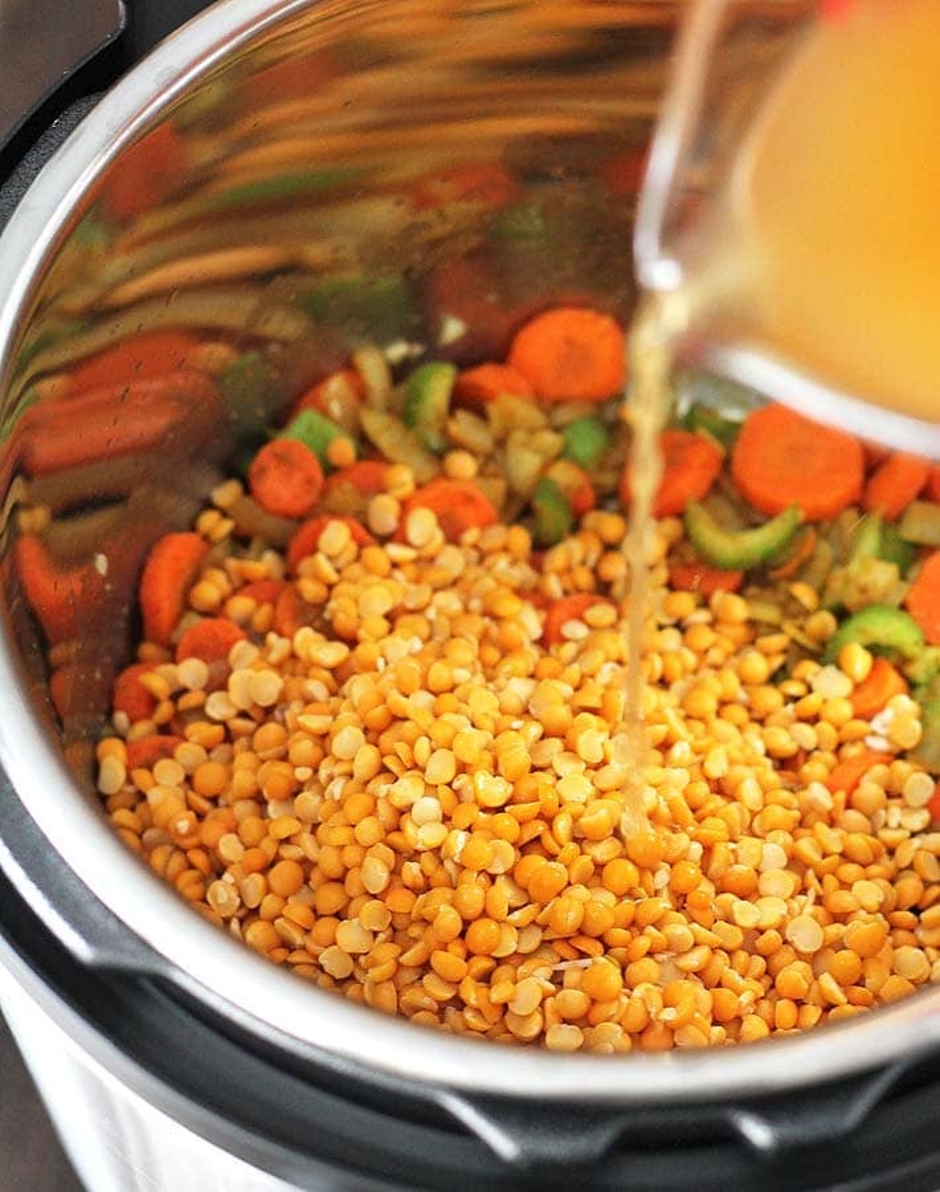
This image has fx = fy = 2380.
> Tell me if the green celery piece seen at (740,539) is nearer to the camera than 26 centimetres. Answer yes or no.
No
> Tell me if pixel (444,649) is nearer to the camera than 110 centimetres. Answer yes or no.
Yes
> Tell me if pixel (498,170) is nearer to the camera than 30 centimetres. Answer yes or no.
No
